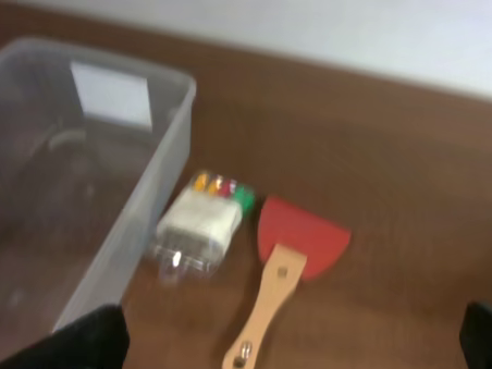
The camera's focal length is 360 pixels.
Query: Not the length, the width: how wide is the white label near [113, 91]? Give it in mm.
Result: 84
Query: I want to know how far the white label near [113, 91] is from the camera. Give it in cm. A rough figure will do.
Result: 38
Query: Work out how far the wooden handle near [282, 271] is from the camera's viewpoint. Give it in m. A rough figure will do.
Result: 0.34
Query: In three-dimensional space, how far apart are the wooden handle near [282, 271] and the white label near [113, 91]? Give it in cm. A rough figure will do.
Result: 26
